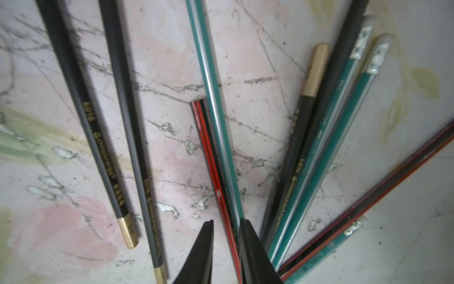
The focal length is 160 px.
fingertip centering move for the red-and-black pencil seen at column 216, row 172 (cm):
0.6 left, then 2.8 up
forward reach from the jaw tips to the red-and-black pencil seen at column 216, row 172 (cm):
1.5
